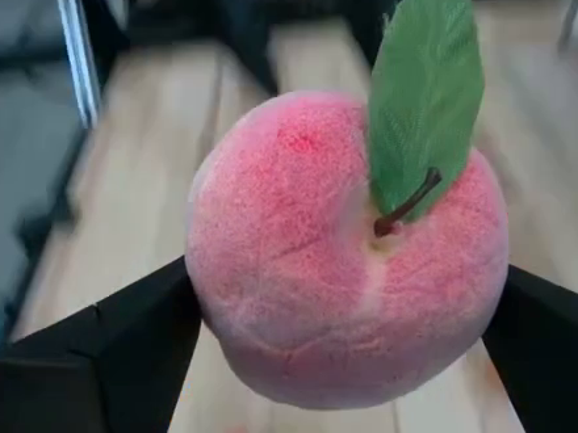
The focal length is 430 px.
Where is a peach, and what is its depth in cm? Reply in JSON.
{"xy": [346, 310], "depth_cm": 7.4}
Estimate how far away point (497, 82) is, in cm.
41.5
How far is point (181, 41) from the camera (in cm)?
54.1
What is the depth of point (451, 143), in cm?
7.5
